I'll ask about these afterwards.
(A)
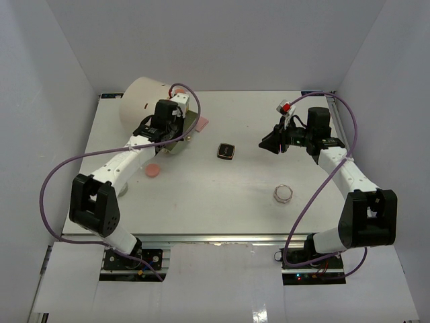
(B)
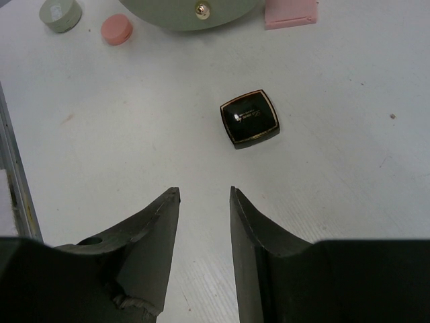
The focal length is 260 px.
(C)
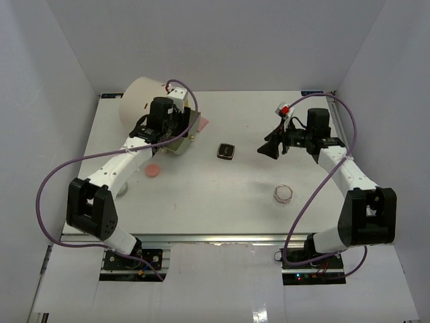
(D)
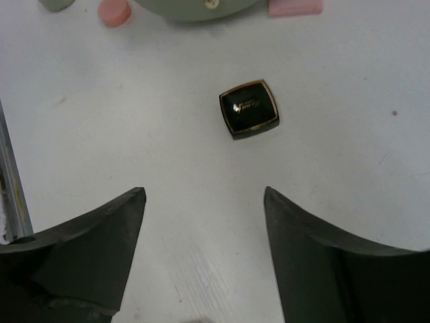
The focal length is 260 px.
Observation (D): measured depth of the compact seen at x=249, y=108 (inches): 12.9
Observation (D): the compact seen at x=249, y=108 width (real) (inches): 2.6
